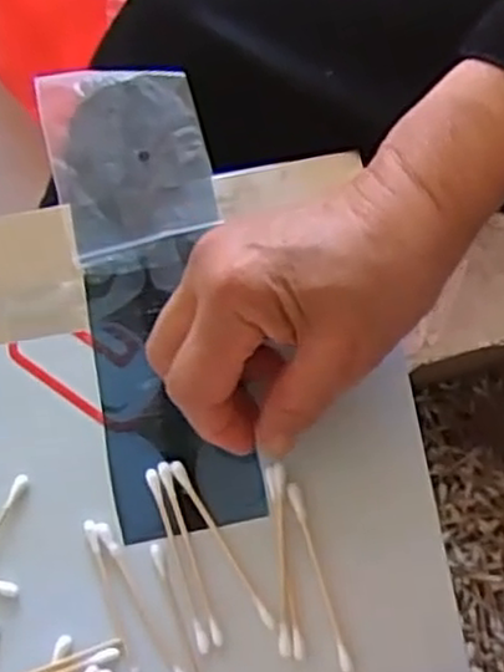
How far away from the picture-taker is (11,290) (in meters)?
0.376

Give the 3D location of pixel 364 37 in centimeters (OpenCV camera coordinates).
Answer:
(4.6, -12.2, 36.8)

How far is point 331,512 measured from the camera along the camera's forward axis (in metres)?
0.350

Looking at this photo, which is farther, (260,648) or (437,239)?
(260,648)

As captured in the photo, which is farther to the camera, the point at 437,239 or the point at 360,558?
the point at 360,558

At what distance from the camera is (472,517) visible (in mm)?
716

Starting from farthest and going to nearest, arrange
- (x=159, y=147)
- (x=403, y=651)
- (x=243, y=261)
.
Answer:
(x=159, y=147)
(x=403, y=651)
(x=243, y=261)

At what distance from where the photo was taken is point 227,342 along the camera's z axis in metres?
0.291

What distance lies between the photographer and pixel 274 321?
0.950 ft

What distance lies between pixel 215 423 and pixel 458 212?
0.111 metres

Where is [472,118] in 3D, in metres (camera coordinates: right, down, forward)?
(0.069, -0.068, 0.283)

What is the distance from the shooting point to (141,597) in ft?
1.126

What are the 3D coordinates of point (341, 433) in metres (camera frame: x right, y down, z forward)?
(0.036, 0.039, 0.357)

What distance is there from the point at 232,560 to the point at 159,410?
2.63 inches

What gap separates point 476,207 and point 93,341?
166 mm

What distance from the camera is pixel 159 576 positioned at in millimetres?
345

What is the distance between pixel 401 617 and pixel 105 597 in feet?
0.378

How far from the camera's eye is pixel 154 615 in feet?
1.119

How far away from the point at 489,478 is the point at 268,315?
0.489m

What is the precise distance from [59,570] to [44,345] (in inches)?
3.66

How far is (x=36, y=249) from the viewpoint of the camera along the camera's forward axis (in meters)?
0.380

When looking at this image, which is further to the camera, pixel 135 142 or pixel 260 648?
pixel 135 142

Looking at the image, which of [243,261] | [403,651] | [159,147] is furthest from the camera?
[159,147]
